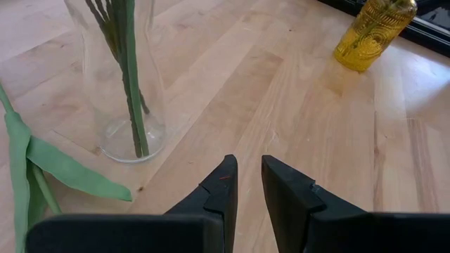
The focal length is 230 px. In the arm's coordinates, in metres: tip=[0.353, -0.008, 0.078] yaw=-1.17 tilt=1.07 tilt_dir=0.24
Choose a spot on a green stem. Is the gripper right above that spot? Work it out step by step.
Green stem: at (47, 193)
Where the gripper would land: (211, 222)
Error right in the picture ≈ -0.112 m
Error up in the picture ≈ 0.006 m
Picture right, in the arm's axes = (cos(yaw), sin(yaw)) = (cos(-1.17), sin(-1.17)) = (0.390, -0.921)
Picture up, in the arm's axes = (-sin(yaw), cos(yaw)) = (0.921, 0.390)
Move = error right × picture right + error up × picture up = -0.112 × (0.390, -0.921) + 0.006 × (0.921, 0.390) = (-0.038, 0.105) m
Goal = tip + move = (0.353, -0.008) + (-0.038, 0.105) = (0.315, 0.097) m
Distance to move = √((-0.038)² + 0.105²) = 0.112 m
Lined up (within 0.02 m)? 0.112 ≥ 0.02, so no
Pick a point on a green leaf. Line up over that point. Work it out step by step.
Green leaf: at (77, 176)
Where the gripper would land: (211, 222)
Error right in the picture ≈ -0.095 m
Error up in the picture ≈ 0.016 m
Picture right, in the arm's axes = (cos(yaw), sin(yaw)) = (cos(-1.17), sin(-1.17)) = (0.390, -0.921)
Picture up, in the arm's axes = (-sin(yaw), cos(yaw)) = (0.921, 0.390)
Move = error right × picture right + error up × picture up = -0.095 × (0.390, -0.921) + 0.016 × (0.921, 0.390) = (-0.022, 0.094) m
Goal = tip + move = (0.353, -0.008) + (-0.022, 0.094) = (0.331, 0.086) m
Distance to move = √((-0.022)² + 0.094²) = 0.097 m
Already lined up (within 0.02 m)? 0.097 ≥ 0.02, so no
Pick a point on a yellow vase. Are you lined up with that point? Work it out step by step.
Yellow vase: at (384, 17)
Where the gripper would land: (211, 222)
Error right in the picture ≈ 0.208 m
Error up in the picture ≈ 0.256 m
Picture right, in the arm's axes = (cos(yaw), sin(yaw)) = (cos(-1.17), sin(-1.17)) = (0.390, -0.921)
Picture up, in the arm's axes = (-sin(yaw), cos(yaw)) = (0.921, 0.390)
Move = error right × picture right + error up × picture up = 0.208 × (0.390, -0.921) + 0.256 × (0.921, 0.390) = (0.317, -0.092) m
Goal = tip + move = (0.353, -0.008) + (0.317, -0.092) = (0.670, -0.100) m
Distance to move = √(0.317² + (-0.092)²) = 0.330 m
Lined up (within 0.02 m)? 0.330 ≥ 0.02, so no
